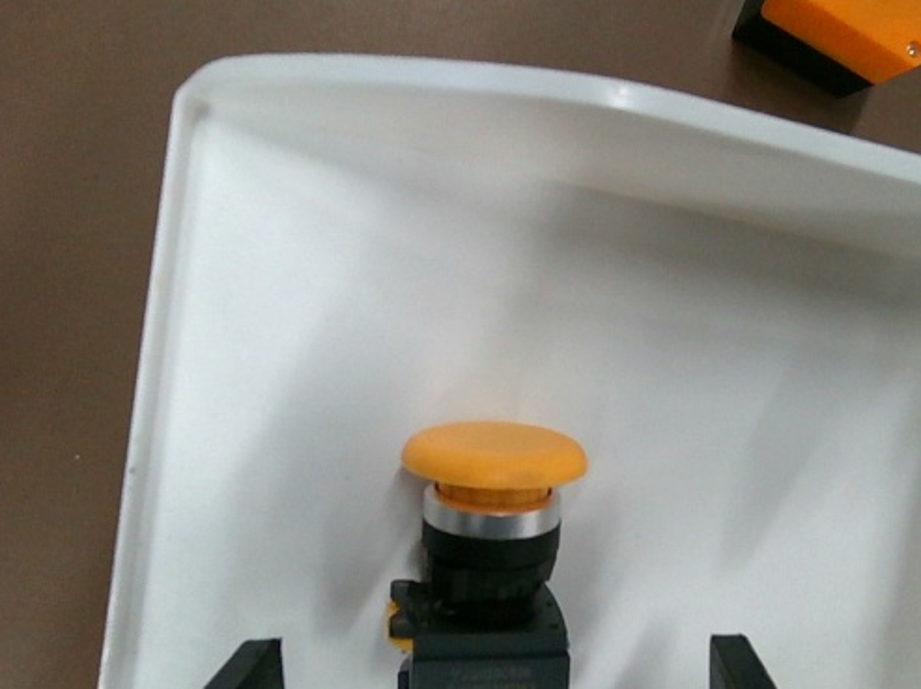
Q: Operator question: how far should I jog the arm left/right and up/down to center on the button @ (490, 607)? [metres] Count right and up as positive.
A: +0.000, +0.016
